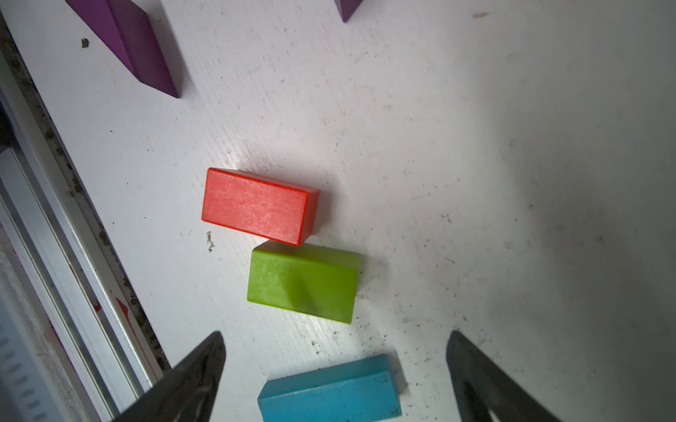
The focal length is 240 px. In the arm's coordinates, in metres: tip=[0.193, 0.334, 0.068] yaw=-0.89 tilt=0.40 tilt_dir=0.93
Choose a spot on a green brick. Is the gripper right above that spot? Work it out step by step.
Green brick: at (301, 279)
Where the gripper would land: (344, 303)
Gap right in the image ≈ -0.023 m
Gap up in the image ≈ 0.011 m
Image right, in the arm's axes = (cos(yaw), sin(yaw)) = (cos(-0.89), sin(-0.89)) = (0.629, -0.777)
Image up, in the arm's axes = (-sin(yaw), cos(yaw)) = (0.777, 0.629)
Move = gap right * image right + gap up * image up = -0.023 * (0.629, -0.777) + 0.011 * (0.777, 0.629) = (-0.006, 0.025) m
New position = tip + move = (0.193, 0.334) + (-0.006, 0.025) = (0.187, 0.359) m
Distance to move = sqrt((-0.006)^2 + 0.025^2) = 0.026 m
Lined up (within 0.02 m)? 0.026 >= 0.02, so no
